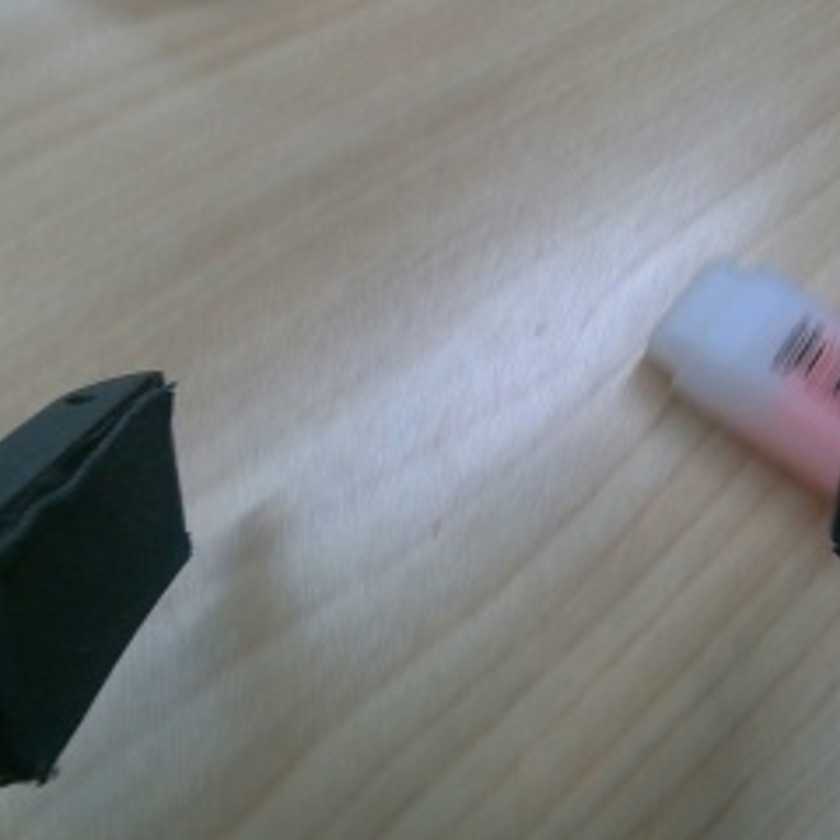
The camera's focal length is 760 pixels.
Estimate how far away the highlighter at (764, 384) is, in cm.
12.1
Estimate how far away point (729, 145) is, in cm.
15.0
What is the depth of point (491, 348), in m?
0.133
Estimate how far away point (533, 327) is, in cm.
13.5
